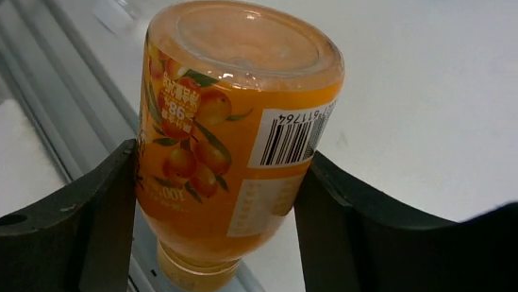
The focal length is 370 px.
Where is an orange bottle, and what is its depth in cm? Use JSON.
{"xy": [242, 79], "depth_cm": 10.1}
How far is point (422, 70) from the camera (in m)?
0.287
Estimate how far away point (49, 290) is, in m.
0.067
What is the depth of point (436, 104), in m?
0.277
